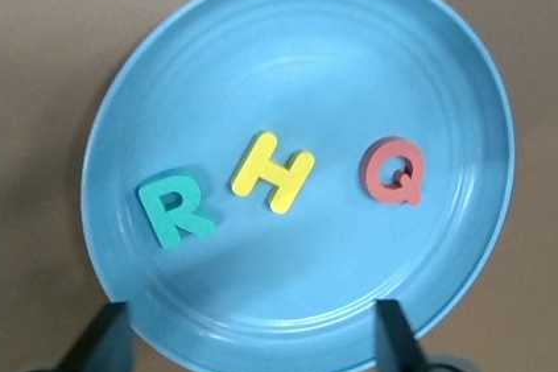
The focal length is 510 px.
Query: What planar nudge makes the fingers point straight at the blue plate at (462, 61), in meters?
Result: Approximately 0.093 meters right and 0.082 meters up.
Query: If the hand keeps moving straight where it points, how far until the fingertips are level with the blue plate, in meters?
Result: That'd be 0.081 meters.
